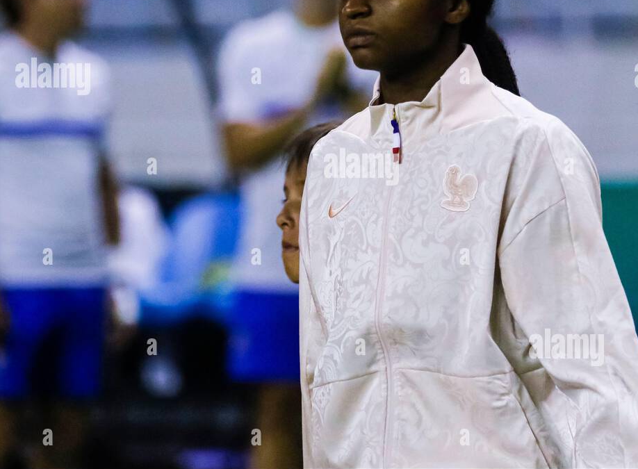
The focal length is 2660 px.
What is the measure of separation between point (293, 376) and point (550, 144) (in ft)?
9.70

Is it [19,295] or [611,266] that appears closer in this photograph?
[611,266]

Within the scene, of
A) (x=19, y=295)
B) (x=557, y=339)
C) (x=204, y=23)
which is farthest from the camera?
(x=204, y=23)

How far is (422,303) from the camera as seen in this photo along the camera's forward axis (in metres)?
3.86

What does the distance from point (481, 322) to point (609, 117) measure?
474cm

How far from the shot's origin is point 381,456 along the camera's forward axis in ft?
12.8

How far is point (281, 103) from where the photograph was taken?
6956 mm

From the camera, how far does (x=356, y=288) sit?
3983mm

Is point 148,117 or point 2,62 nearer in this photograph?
point 2,62

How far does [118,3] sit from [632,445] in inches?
211

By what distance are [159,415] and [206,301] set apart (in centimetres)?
82

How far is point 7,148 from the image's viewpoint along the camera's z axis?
726 cm

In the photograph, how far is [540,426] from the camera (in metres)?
3.88

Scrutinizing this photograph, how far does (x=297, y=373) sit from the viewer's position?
6.74 meters

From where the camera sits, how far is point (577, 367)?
12.2 feet

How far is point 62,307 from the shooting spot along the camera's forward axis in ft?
24.0

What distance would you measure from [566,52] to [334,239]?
4649 mm

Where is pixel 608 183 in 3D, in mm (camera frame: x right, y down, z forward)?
(847, -148, 7775)

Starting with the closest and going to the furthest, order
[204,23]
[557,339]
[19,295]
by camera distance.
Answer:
[557,339], [19,295], [204,23]

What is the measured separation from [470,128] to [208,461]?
14.2ft

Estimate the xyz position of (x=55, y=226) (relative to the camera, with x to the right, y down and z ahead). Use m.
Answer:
(-0.72, -0.02, 7.30)

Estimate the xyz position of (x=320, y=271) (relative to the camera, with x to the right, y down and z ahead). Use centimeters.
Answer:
(0, 6, 417)

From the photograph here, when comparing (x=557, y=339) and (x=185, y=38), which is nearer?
(x=557, y=339)
